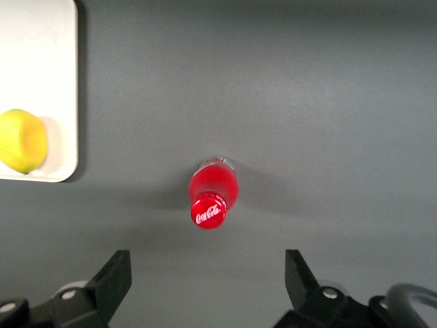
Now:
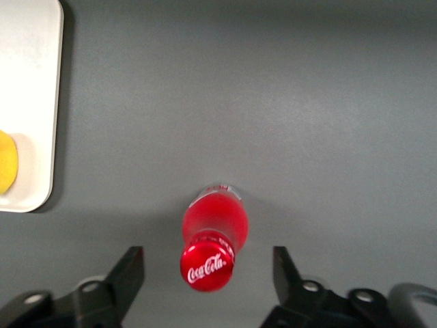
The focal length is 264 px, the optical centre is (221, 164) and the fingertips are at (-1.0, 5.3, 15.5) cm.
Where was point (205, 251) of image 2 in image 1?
[207, 203]
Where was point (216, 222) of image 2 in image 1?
[214, 185]
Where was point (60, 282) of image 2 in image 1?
[87, 239]
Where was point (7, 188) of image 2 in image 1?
[40, 162]
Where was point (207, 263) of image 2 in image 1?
[209, 210]
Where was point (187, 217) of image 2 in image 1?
[192, 182]
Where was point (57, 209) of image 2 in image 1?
[82, 179]
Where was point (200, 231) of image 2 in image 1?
[203, 191]
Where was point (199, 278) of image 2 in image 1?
[203, 220]
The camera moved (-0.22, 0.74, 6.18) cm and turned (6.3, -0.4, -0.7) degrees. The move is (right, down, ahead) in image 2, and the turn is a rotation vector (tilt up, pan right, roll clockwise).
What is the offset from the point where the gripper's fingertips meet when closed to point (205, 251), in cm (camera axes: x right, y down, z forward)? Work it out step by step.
Match in image 1: (207, 203)
Lens distortion: small
Corrected for the turn = (207, 203) rotated by (-6.3, 0.4, 0.7) degrees = (208, 233)
Parallax in y = 233 - 251 = -18 px
Pixels from centre = 233 - 164 = 69 px
Depth = (focal length * move down - pixels from centre * move ahead) / parallax = (264 * 0.74 - 69 * 6.18) / (-18) = (195.36 - 426.42) / (-18) = -231.06 / (-18) = 12.8 cm
Right of the camera = (x - centre x) * depth / focal length = (205 - 221) * 12.8 / 264 = -0.8 cm
Down from the camera = (y - centre y) * depth / focal length = (251 - 164) * 12.8 / 264 = 4.2 cm
Offset = (right, down, depth) - fingertips = (-0.8, 4.2, 12.8) - (-1.0, 5.3, 15.5) = (0.2, -1.1, -2.7) cm
Would the fingertips close on that exact spot? maybe
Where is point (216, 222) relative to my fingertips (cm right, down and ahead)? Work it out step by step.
Match in image 1: (214, 185)
Lens distortion: small
Corrected for the turn = (214, 185) rotated by (-6.3, 0.4, 0.7) degrees = (215, 215)
Parallax in y = 215 - 222 = -7 px, too small to triangulate
Estimated depth ~ 16.1 cm
Right of the camera = (x - centre x) * depth / focal length = (216 - 221) * 16.1 / 264 = -0.3 cm
Down from the camera = (y - centre y) * depth / focal length = (222 - 164) * 16.1 / 264 = 3.5 cm
Offset = (right, down, depth) - fingertips = (-0.3, 3.5, 16.1) - (-1.0, 5.3, 15.5) = (0.7, -1.8, 0.6) cm
Would the fingertips close on that exact spot? maybe
